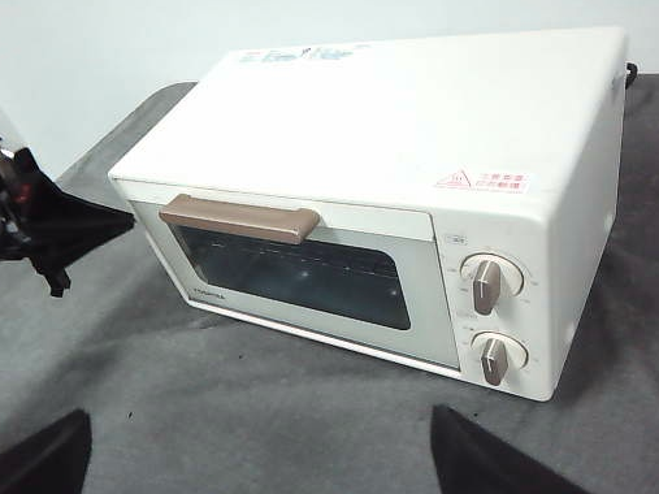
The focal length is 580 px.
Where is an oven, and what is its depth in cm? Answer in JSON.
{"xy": [380, 120], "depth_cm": 42.8}
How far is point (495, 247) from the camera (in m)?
0.340
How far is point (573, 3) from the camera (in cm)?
67.4
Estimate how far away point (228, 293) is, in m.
0.593
